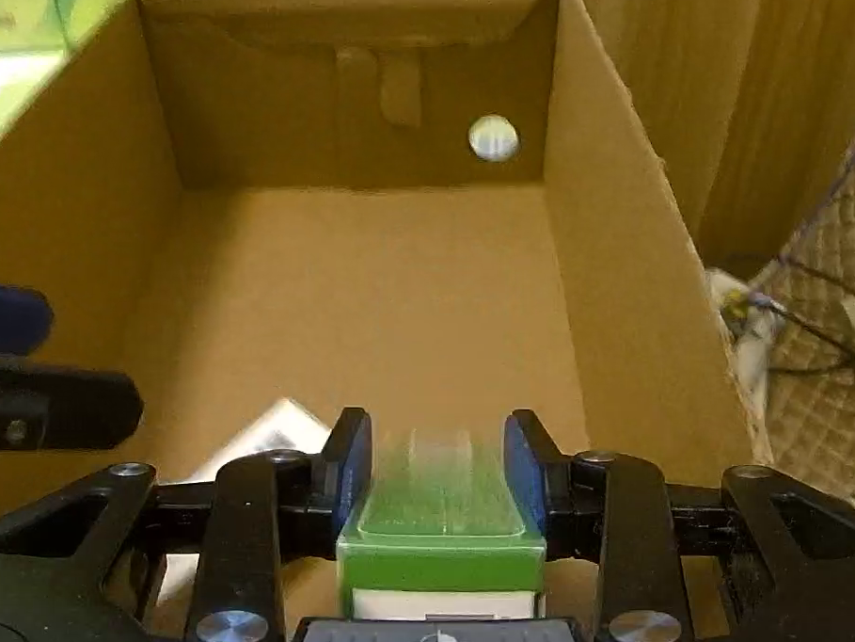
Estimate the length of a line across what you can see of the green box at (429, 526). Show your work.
Physical size ≈ 2.5 cm
Opposite edges: (346, 526), (527, 526)
Apparent size = 527 - 346 = 181 px
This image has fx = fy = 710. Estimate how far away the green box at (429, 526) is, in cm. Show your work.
Depth = focal length * physical size / apparent size = 710 * 2.5 / 181 = 9.8 cm
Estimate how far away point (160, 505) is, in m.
0.083
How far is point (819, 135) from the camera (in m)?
0.758
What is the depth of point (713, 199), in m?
0.826
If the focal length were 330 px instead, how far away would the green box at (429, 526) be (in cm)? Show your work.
Depth = focal length * physical size / apparent size = 330 * 2.5 / 181 = 4.6 cm
